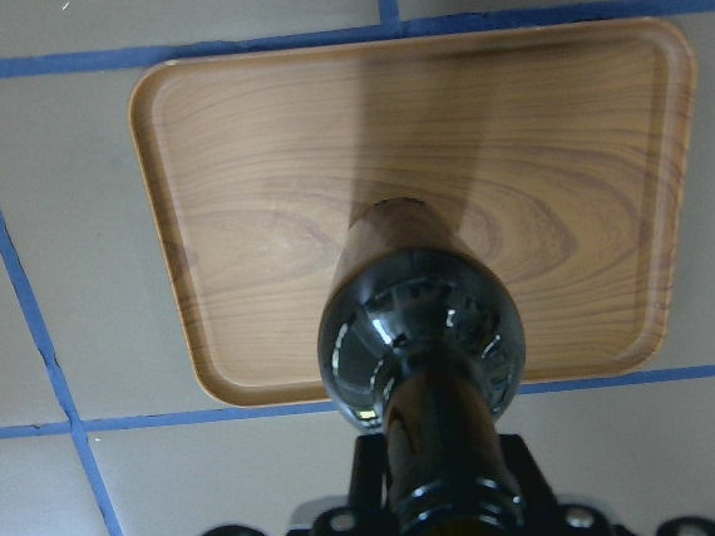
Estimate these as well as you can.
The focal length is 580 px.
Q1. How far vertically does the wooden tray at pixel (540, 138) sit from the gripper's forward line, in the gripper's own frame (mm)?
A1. up 110 mm

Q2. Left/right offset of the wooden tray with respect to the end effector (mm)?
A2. right 71 mm

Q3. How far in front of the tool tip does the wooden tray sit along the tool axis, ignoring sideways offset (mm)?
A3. 186 mm

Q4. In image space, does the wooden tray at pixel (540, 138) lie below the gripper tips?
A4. no

